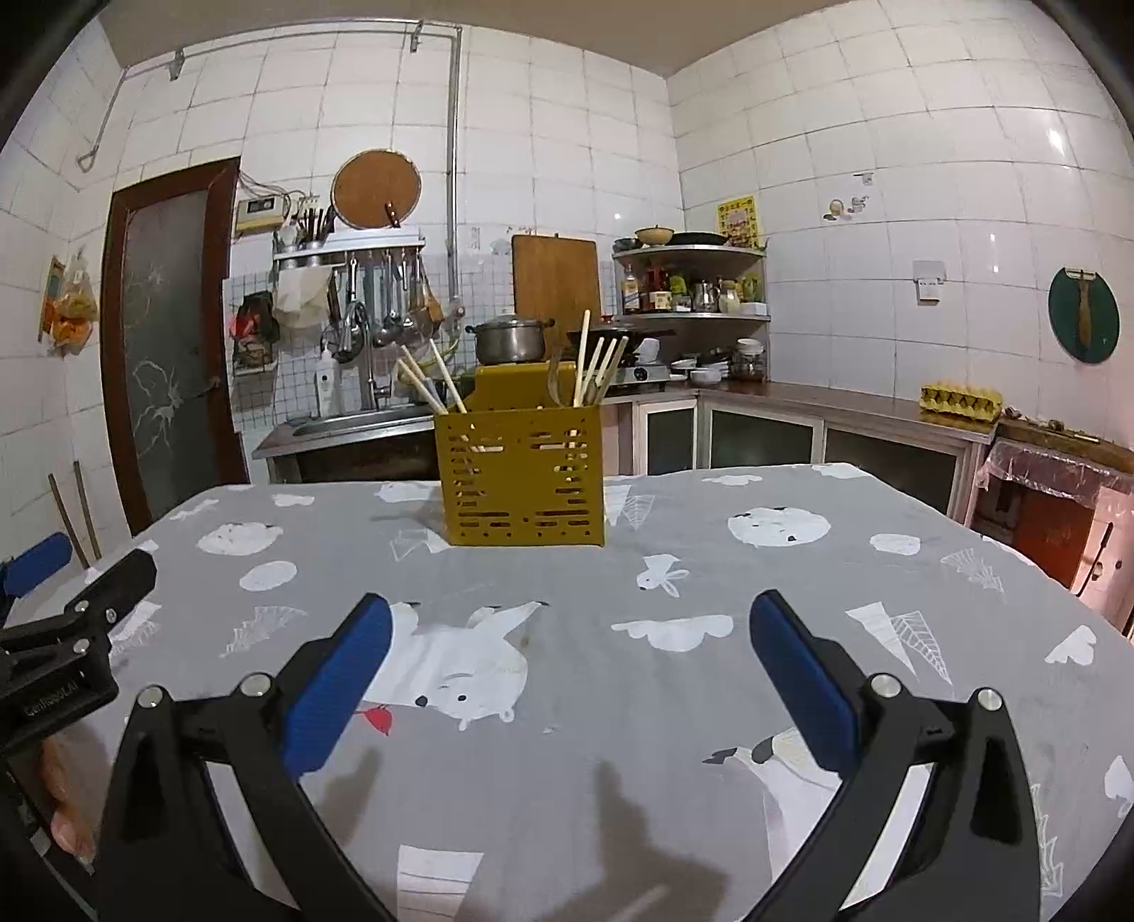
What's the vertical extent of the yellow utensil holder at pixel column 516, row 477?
It's 0.116 metres tall.
